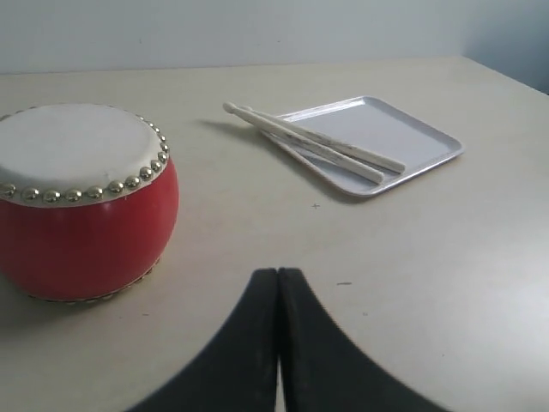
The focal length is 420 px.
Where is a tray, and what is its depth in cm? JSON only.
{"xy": [364, 122], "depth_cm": 64.2}
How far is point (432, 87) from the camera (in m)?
0.82
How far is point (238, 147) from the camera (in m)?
0.52
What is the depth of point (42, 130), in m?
0.29
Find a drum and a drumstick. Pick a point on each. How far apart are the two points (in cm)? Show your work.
Drum: at (90, 196), depth ≈ 25.4 cm
Drumstick: at (347, 163), depth ≈ 51.6 cm
Difference across the image ≈ 20.3 cm
Depth difference = 51.6 - 25.4 = 26.2 cm
Total distance = √(difference across the image² + depth difference²) = √(20.3² + 26.2²) = 33.1 cm
